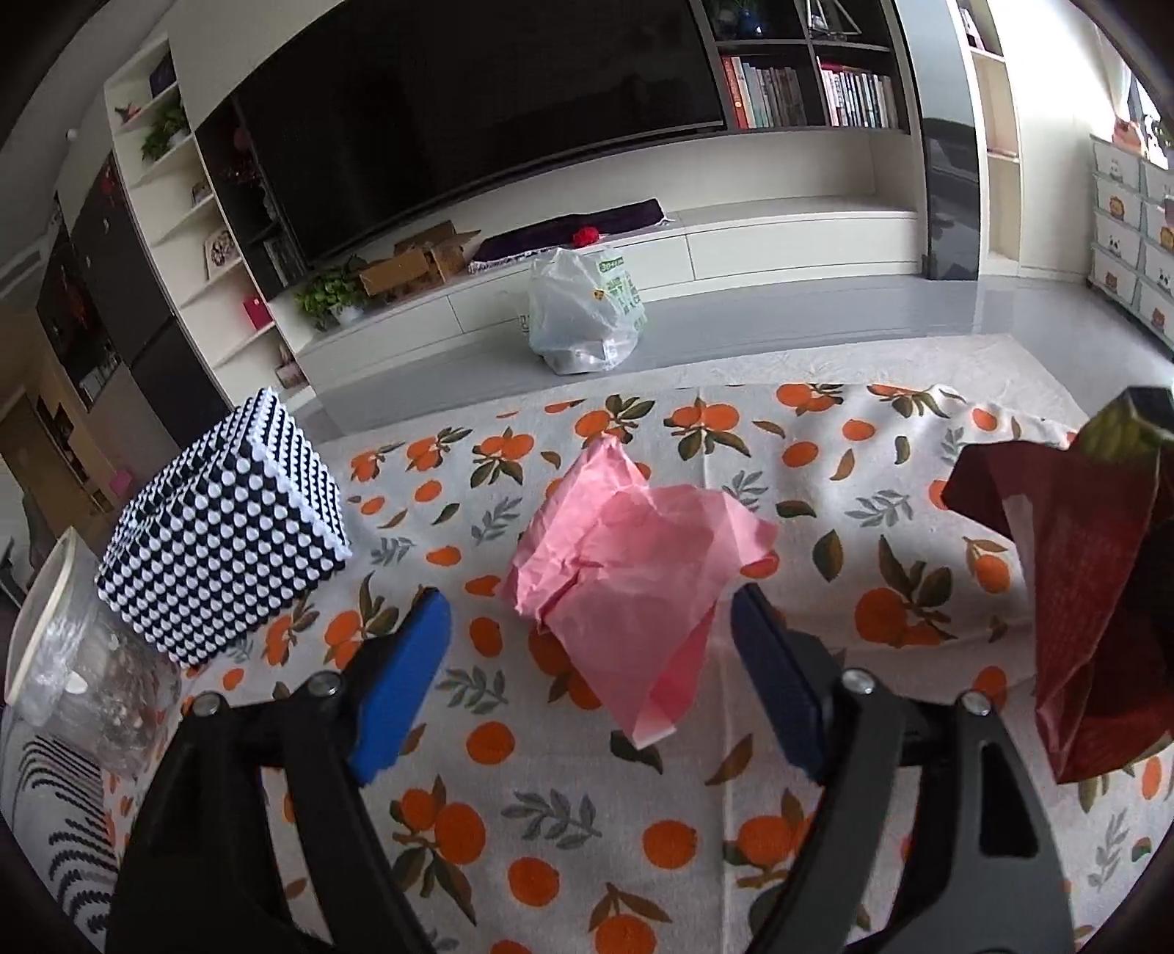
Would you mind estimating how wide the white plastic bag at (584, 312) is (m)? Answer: 0.332 m
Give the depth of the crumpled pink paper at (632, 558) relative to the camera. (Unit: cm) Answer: 16.1 cm
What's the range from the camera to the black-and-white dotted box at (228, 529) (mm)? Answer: 206 mm
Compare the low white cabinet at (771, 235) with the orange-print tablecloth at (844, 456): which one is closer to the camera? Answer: the orange-print tablecloth
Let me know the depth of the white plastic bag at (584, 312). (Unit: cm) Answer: 115.3 cm
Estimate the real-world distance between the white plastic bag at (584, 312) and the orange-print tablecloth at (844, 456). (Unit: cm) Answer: 104.5 cm
